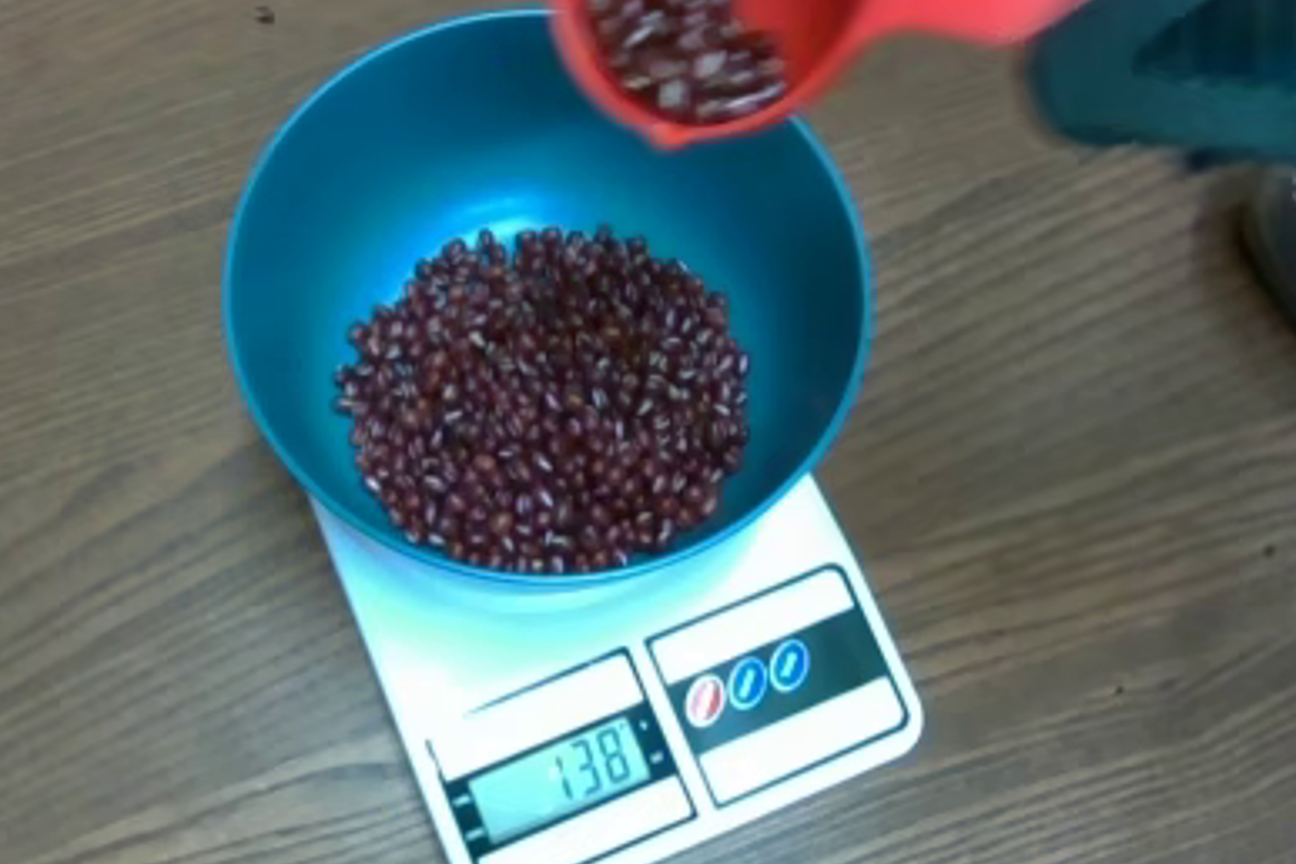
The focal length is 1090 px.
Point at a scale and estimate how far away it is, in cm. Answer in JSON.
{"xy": [634, 711], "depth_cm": 33.2}
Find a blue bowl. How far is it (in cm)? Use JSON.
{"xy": [447, 142], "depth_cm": 33.1}
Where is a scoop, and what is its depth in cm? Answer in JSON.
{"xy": [805, 18], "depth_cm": 19.8}
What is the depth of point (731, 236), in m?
0.332
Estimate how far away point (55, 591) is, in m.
0.363
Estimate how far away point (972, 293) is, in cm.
39.6
